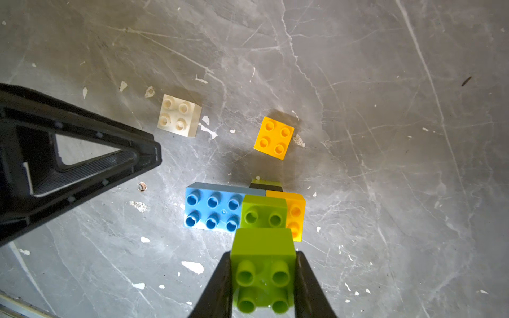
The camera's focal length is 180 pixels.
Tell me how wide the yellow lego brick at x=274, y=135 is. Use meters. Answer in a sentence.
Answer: The yellow lego brick at x=274, y=135 has a width of 0.031 m.
